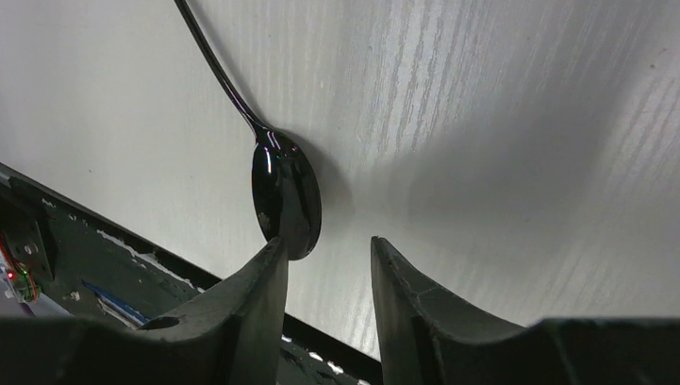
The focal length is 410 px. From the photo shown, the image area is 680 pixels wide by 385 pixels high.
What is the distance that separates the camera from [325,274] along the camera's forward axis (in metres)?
0.19

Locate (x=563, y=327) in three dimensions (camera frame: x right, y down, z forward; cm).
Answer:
(1.8, 1.1, 3.3)

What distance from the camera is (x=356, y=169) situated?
160 mm

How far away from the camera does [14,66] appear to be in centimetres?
26.2

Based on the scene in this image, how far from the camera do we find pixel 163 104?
0.20 meters

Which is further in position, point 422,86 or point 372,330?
point 372,330

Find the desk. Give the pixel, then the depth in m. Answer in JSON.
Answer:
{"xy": [519, 103], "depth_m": 0.123}

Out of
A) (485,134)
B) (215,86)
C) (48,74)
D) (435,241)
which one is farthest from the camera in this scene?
(48,74)

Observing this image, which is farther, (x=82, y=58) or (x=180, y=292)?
(x=180, y=292)

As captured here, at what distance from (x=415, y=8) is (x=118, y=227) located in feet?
0.81

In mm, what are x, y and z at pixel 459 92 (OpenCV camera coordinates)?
(38, -32, 131)

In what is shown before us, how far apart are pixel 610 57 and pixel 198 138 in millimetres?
168

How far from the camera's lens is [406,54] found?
0.14 metres

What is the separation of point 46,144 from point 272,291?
0.865 ft

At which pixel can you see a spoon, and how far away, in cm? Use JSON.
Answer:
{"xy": [286, 198], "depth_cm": 16.4}

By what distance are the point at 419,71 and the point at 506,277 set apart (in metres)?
0.08

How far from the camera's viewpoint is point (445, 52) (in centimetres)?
12.9

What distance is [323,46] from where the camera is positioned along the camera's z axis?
14.9 cm

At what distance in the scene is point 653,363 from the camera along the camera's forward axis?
0.104 feet
